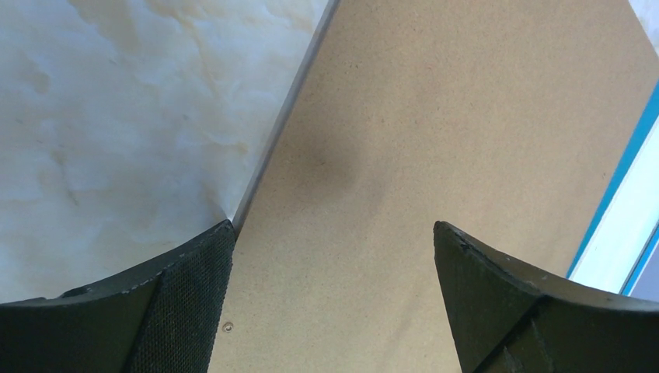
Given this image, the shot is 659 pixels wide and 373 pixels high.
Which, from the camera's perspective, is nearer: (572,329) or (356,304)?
(572,329)

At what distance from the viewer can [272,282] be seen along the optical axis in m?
0.167

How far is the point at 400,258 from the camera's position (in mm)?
215

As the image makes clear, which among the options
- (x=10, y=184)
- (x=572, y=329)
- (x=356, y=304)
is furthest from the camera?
(x=356, y=304)

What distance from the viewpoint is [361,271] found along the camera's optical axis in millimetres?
199

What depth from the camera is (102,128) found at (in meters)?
0.114

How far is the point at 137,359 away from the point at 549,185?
32.8cm

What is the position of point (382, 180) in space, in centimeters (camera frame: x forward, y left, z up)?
(18.7, -2.7, 0.3)

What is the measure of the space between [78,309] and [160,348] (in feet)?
0.107

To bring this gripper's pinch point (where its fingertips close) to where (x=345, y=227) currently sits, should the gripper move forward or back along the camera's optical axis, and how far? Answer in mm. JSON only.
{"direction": "forward", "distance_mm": 33}

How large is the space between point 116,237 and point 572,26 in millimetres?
316

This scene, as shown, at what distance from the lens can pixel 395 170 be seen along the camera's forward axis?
191mm

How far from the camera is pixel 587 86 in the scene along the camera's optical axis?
28.4 centimetres

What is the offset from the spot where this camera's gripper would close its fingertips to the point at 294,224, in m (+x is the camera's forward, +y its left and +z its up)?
(0.016, 0.020, 0.000)

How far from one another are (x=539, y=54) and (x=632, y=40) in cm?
15.2

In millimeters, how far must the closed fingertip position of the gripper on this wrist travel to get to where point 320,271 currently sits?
43

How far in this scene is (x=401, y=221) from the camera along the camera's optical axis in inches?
8.06

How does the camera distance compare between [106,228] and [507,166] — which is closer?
[106,228]

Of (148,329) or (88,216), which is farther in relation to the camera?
(88,216)

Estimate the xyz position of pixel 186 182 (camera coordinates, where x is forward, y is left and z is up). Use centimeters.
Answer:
(13.5, 6.0, 0.2)

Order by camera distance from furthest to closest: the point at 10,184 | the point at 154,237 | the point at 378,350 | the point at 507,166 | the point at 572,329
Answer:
1. the point at 507,166
2. the point at 378,350
3. the point at 154,237
4. the point at 10,184
5. the point at 572,329

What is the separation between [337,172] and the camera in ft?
0.557

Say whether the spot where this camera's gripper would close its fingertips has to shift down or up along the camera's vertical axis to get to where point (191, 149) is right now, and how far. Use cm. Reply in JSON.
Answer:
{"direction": "up", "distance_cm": 3.4}

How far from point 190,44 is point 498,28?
0.178 meters

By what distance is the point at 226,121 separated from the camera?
13.7 cm

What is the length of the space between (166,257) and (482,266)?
0.095m

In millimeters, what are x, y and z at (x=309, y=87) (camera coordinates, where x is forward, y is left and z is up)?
(151, 11, 44)
